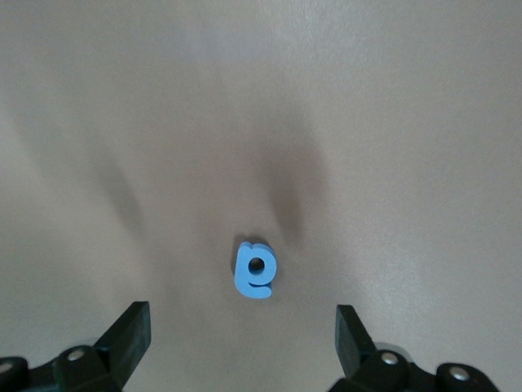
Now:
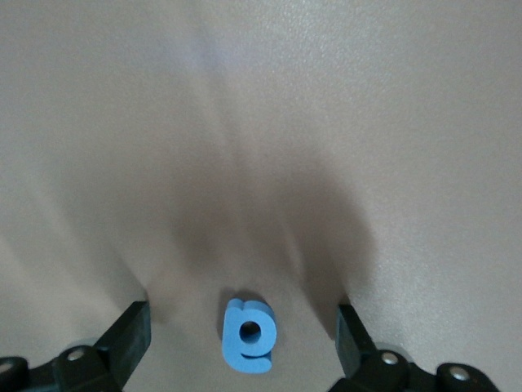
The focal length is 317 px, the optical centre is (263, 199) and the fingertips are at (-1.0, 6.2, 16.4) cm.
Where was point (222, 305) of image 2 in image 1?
[235, 246]
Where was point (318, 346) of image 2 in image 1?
[308, 281]
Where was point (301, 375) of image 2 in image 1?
[294, 304]
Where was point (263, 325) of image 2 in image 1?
[267, 261]
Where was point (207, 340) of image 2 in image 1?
[222, 273]
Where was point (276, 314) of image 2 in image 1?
[276, 255]
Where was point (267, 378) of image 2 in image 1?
[267, 304]
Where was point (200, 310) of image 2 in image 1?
[217, 251]
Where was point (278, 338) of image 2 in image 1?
[277, 272]
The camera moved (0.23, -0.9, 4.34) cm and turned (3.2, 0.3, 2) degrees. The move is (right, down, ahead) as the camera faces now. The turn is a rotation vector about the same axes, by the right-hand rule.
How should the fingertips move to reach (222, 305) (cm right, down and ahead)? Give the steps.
Same point in image 1: (235, 246)
Lens distortion: small
Corrected for the turn = (235, 246) rotated by (-3.2, -0.3, -2) degrees = (235, 265)
Disparity in y = 265 - 305 = -40 px
Pixels from centre = 265 - 199 = 66 px
Depth = (focal length * move down - pixels from centre * move ahead) / disparity = (317 * (-0.9) - 66 * 4.34) / (-40) = (-285.3 - 286.44) / (-40) = -571.74 / (-40) = 14.3 cm
Right of the camera = (x - centre x) * depth / focal length = (222 - 263) * 14.3 / 317 = -1.8 cm
Down from the camera = (y - centre y) * depth / focal length = (305 - 199) * 14.3 / 317 = 4.8 cm
Offset = (right, down, depth) - fingertips = (-1.8, 4.8, 14.3) - (-1.0, 6.2, 16.4) = (-0.8, -1.4, -2.1) cm
Between the fingers? maybe
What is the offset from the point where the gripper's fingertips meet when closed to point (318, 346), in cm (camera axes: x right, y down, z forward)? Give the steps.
Same point in image 1: (308, 281)
Lens distortion: small
Corrected for the turn = (308, 281) rotated by (-3.2, -0.3, -2) degrees = (310, 298)
Disparity in y = 298 - 346 = -48 px
Pixels from centre = 298 - 199 = 99 px
Depth = (focal length * move down - pixels from centre * move ahead) / disparity = (317 * (-0.9) - 99 * 4.34) / (-48) = (-285.3 - 429.66) / (-48) = -714.96 / (-48) = 14.9 cm
Right of the camera = (x - centre x) * depth / focal length = (318 - 263) * 14.9 / 317 = 2.6 cm
Down from the camera = (y - centre y) * depth / focal length = (346 - 199) * 14.9 / 317 = 6.9 cm
Offset = (right, down, depth) - fingertips = (2.6, 6.9, 14.9) - (-1.0, 6.2, 16.4) = (3.6, 0.7, -1.5) cm
Between the fingers? maybe
